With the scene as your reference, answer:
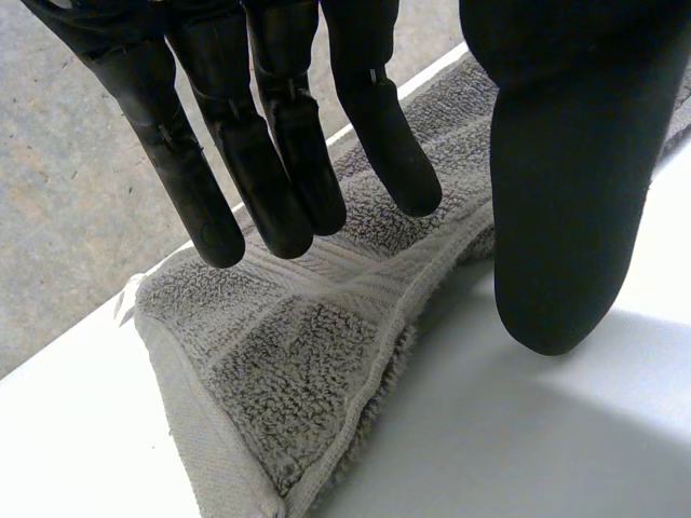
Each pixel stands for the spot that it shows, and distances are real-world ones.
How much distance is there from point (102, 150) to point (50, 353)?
25.9cm

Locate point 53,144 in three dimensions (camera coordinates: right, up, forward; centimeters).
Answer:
(-36.2, 14.7, 51.9)

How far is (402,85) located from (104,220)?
0.520 meters

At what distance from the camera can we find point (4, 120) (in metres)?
0.495

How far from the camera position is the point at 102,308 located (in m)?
0.551

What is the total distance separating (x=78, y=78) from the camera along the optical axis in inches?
20.58

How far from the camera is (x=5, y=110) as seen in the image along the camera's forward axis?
0.495 m

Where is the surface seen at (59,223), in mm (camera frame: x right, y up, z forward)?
(-363, 49, 531)

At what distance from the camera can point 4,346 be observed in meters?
0.521

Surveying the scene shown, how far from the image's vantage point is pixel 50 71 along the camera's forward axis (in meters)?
0.510

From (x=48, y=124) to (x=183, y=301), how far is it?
436 mm

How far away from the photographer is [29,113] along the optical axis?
505mm

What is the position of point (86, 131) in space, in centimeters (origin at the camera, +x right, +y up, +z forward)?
(-32.9, 16.7, 53.3)

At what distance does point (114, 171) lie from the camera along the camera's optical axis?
553mm

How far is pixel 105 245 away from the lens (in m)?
0.557

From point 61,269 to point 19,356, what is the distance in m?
0.120
